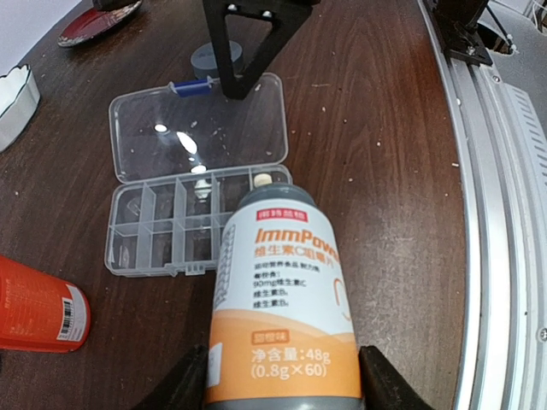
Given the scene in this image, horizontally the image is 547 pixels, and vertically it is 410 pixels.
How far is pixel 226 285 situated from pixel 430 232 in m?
0.152

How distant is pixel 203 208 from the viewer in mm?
187

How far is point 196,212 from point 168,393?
0.136m

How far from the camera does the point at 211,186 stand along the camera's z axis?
192mm

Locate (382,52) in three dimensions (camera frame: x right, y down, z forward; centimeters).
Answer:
(11.0, -17.6, 26.7)

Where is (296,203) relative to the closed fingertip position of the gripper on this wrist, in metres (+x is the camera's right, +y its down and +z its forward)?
(0.005, -0.057, 0.022)

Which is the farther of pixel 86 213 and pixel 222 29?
pixel 86 213

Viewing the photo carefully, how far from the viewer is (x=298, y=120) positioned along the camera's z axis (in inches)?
8.88

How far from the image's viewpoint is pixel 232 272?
0.312 feet

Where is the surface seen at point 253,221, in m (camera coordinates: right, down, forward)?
(-0.010, 0.003, 0.107)

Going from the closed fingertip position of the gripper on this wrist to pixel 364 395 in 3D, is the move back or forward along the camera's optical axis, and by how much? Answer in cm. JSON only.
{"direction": "back", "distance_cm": 1.7}

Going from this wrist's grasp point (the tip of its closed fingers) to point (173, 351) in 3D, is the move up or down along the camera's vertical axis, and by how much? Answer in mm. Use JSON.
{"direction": "down", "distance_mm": 33}

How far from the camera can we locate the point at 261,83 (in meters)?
0.187

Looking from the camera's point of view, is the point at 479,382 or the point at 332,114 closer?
the point at 479,382

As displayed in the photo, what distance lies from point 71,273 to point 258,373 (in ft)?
0.630

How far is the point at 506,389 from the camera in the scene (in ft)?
0.430

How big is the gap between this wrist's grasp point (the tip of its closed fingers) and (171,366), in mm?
100

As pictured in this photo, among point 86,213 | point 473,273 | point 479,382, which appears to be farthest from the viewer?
point 86,213

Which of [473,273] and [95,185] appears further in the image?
[95,185]

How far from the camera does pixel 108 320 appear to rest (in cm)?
16.4

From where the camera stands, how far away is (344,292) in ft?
0.319

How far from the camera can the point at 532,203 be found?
18.6cm

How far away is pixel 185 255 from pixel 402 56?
291 mm

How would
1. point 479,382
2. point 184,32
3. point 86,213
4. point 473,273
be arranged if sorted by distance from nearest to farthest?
point 479,382 → point 473,273 → point 86,213 → point 184,32

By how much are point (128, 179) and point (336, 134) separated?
16.3cm

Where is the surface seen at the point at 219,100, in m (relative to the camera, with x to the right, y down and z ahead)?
(-0.044, -0.080, 0.189)

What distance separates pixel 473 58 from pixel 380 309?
1.022ft
